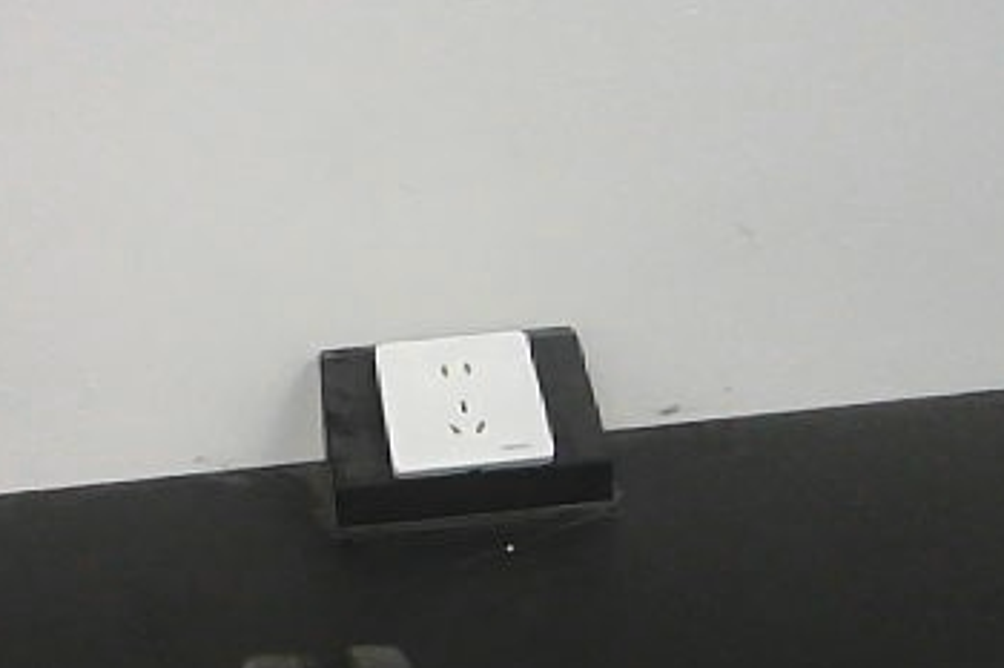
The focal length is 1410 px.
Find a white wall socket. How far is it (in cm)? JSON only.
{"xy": [463, 399], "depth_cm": 75.6}
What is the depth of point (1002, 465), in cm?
74.0
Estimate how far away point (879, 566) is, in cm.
66.0
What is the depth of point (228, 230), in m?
0.771
